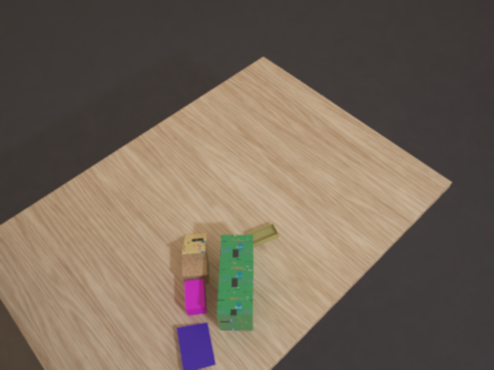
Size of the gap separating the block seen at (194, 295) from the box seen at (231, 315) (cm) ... 3.2 cm
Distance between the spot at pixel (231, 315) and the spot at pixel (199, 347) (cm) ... 12.8 cm
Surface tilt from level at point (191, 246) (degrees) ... 38°
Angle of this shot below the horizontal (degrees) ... 55°
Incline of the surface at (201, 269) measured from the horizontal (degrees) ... 0°
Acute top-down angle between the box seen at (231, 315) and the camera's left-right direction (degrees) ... 89°
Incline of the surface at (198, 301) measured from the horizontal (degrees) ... 0°
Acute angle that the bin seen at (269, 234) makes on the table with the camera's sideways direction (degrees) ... 24°
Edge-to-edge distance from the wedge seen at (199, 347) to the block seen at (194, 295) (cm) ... 2.0 cm
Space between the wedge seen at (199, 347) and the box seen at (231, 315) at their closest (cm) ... 2.4 cm
